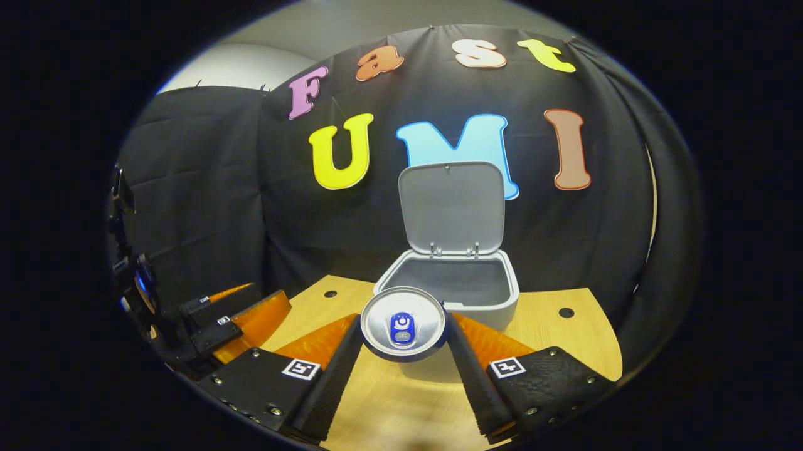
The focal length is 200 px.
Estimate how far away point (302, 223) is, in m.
0.84
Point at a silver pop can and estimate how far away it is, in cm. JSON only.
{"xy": [403, 320], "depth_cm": 12.3}
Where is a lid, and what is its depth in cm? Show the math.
Location: (450, 191)
Edge pixels: (402, 210), (504, 206)
Size in the image = √((504 - 402)² + (210 - 206)²) = 102 px
Actual size ≈ 19.4 cm
Distance = focal length × actual size / size in the image = 200 × 19.4 / 102 = 38.0 cm
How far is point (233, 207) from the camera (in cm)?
75.6
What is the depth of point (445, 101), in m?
0.49
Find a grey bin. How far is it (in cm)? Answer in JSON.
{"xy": [453, 265], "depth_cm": 40.1}
